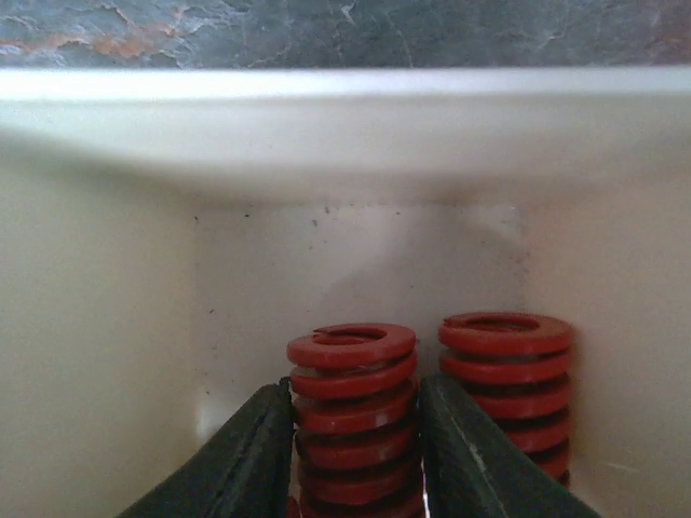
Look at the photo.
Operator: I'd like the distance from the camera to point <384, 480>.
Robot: It's 7.7 centimetres away.
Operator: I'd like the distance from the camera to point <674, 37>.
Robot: It's 11.6 centimetres away.
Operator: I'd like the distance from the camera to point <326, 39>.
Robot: It's 11.2 centimetres away.
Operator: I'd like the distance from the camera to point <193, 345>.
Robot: It's 10.6 centimetres away.
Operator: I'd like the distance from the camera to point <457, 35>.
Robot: It's 11.3 centimetres away.
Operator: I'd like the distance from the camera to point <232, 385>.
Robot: It's 11.0 centimetres away.
